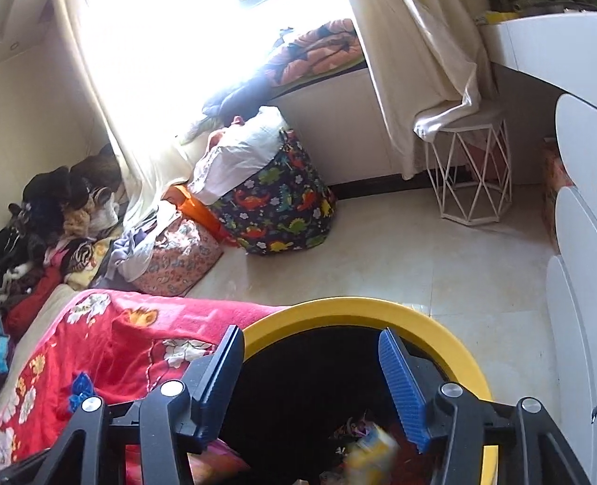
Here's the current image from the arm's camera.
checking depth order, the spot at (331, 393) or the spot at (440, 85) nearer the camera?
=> The spot at (331, 393), I think.
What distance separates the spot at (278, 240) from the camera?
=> The camera is 50.2 inches from the spot at (278, 240).
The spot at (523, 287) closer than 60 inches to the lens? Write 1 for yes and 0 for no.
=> 1
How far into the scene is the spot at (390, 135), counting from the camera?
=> Close to 40.4 inches.
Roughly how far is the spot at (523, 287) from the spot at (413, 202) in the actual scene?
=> roughly 26.7 inches
